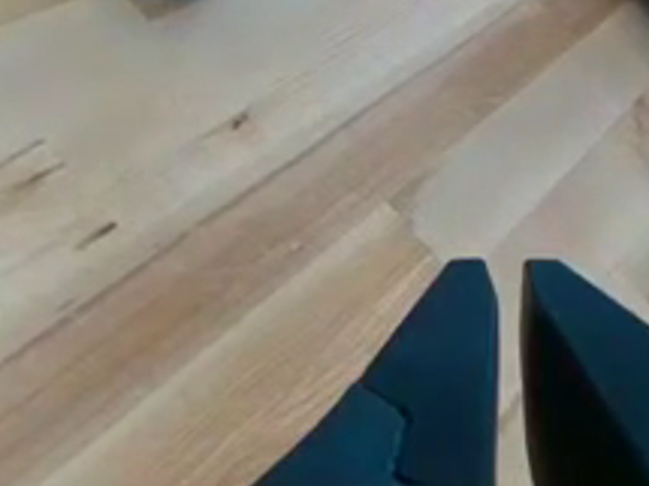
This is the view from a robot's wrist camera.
(1) Is the point at (593, 321) or the point at (442, 25) the nearer one?
Solution: The point at (593, 321) is closest.
(2) The point at (255, 378) — depth? Answer in centimeters. A rough figure will do.
Solution: That's 32cm.
(3) how far away is the point at (523, 43) from the camera in this shot
Answer in centimeters. A rough figure will do.
Solution: Roughly 49cm from the viewpoint.
(4) So how far away from us is the point at (339, 58) in this picture? Answer in centimeters. A rough figure will do.
Solution: Depth: 42cm.
(5) camera to the point at (285, 79) distance pls
Answer in centimeters. A rough figure will do.
Solution: I'd estimate 40cm.
(6) What distance is there between the point at (523, 43) and the point at (442, 25)? Answer in centimeters. A rough figure will do.
Solution: I'd say 5cm.
(7) Please compute the straight-line distance between the point at (255, 378) and the point at (593, 321). Answer in centimeters. A rough figure will do.
Solution: Close to 24cm.
(8) Estimate the true distance between the point at (161, 249) and the point at (285, 79). Answer in centimeters. A rough figure will do.
Solution: My estimate is 10cm.
